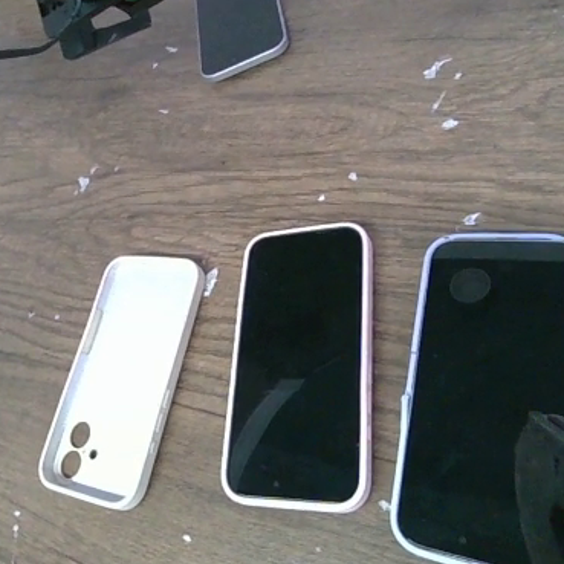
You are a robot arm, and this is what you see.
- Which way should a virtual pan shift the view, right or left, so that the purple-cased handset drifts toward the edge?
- left
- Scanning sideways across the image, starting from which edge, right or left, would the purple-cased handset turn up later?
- left
